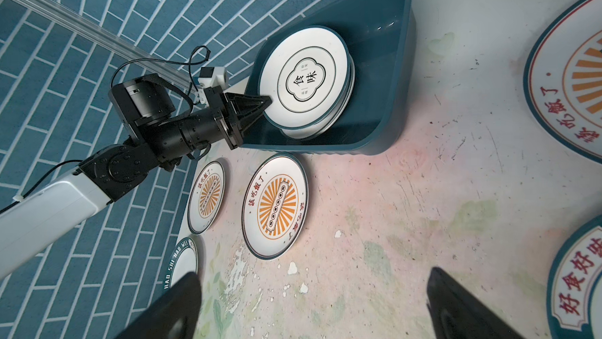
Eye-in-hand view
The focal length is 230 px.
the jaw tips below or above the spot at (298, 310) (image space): Above.
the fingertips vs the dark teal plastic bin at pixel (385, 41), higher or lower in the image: Lower.
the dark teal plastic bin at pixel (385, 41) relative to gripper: Right by 13.1 centimeters, up by 6.5 centimeters, forward by 35.6 centimeters.
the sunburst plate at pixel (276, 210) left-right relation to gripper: Left.
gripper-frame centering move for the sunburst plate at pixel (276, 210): Left by 5.8 centimeters, down by 20.3 centimeters.
